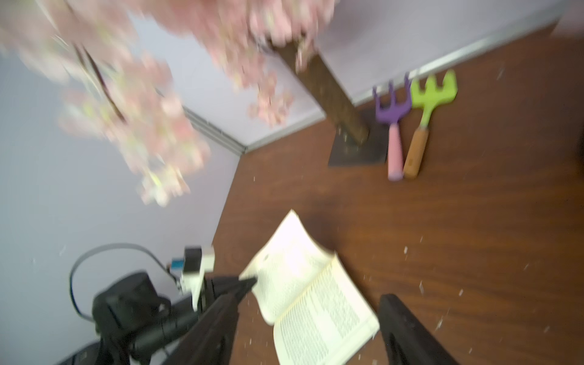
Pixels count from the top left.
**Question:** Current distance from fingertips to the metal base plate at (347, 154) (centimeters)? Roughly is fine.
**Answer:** Around 42 cm

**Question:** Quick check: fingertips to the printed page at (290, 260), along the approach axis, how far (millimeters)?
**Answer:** Around 233 mm

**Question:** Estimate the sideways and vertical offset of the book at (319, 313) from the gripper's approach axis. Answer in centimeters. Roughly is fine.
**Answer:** Right: 4 cm, down: 27 cm

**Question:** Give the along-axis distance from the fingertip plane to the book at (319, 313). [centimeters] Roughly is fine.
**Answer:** Around 17 cm

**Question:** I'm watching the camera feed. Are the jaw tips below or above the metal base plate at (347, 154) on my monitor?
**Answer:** Below

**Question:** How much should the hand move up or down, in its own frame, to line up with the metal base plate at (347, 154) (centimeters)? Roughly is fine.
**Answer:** Down: 7 cm

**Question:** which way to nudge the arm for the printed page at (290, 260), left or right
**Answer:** Left

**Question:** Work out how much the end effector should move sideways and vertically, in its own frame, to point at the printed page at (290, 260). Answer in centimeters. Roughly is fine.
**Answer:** Left: 1 cm, down: 22 cm

